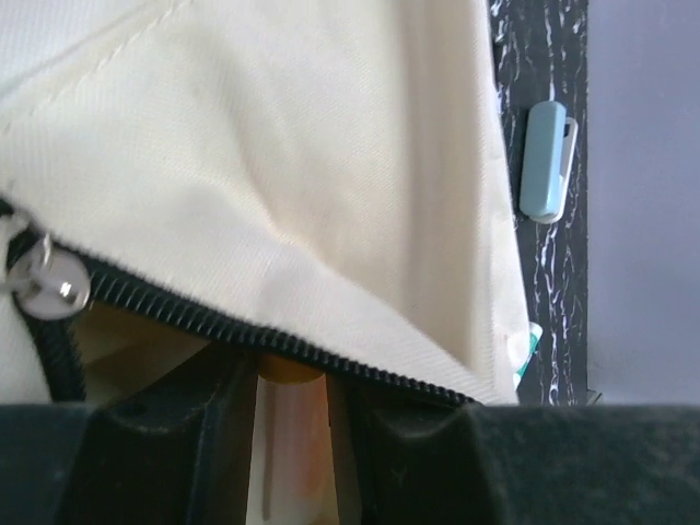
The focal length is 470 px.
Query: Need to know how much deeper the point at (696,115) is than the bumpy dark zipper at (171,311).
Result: 47.6 centimetres
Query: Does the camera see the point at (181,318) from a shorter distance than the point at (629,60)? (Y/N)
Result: Y
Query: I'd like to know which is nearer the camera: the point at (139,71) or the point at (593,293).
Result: the point at (139,71)
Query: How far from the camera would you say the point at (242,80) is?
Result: 11.4 centimetres
